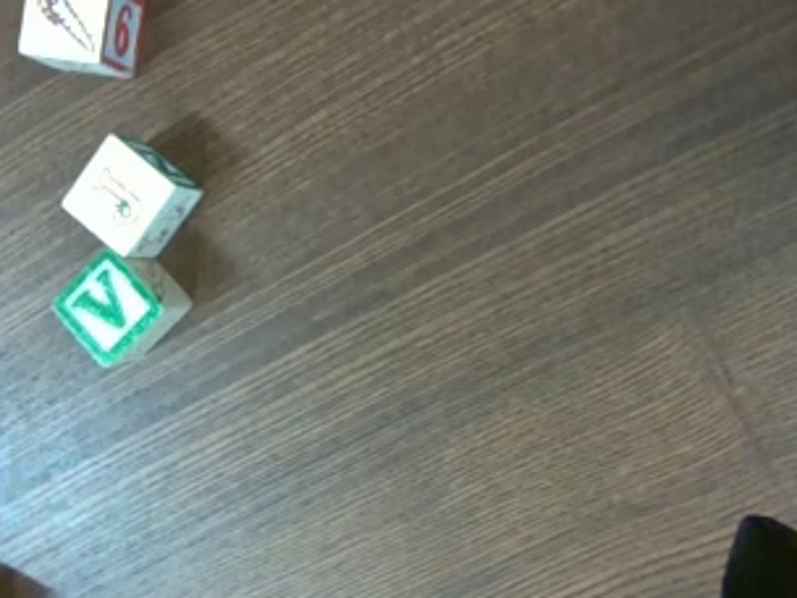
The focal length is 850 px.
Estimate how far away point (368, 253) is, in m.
0.294
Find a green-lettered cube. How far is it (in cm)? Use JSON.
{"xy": [121, 302], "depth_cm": 27.9}
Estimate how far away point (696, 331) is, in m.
0.273
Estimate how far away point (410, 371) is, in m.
0.291
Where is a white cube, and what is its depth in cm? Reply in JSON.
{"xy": [79, 19], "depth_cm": 28.1}
